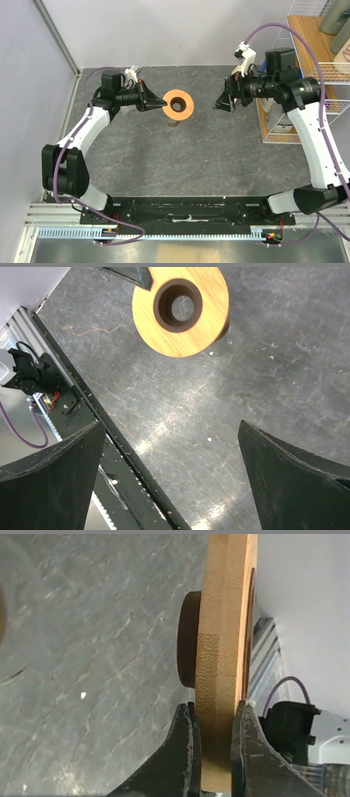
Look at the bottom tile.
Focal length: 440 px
> distance camera the spot at (67, 578)
Roughly is fine.
approx. 42 cm
> depth from camera for the dripper near (229, 609)
Roughly is fine.
approx. 12 cm
> So is the spot at (114, 557) further from the camera than 80 cm, would you say? (Y/N)
N
> In this picture, how far from the camera is the spot at (116, 577)? Roughly is fine.
approx. 48 cm
> Distance of the spot at (239, 663) from the lens? Roughly is fine.
approx. 13 cm
> Tell me the distance between the camera and the spot at (141, 750). Roughly is fine.
approx. 53 cm
